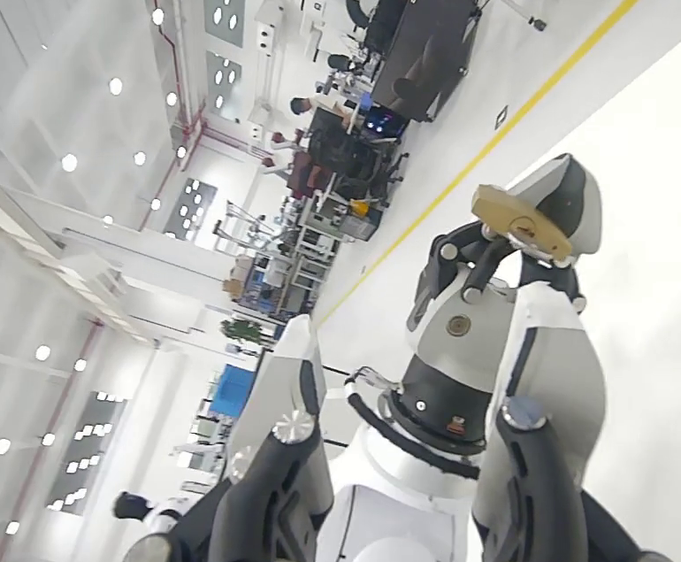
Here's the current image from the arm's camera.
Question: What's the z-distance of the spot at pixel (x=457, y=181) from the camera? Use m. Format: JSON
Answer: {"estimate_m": 2.92}

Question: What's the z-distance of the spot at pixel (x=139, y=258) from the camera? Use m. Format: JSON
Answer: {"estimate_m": 4.84}

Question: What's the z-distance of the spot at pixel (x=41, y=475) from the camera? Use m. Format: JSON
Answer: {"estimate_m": 5.40}

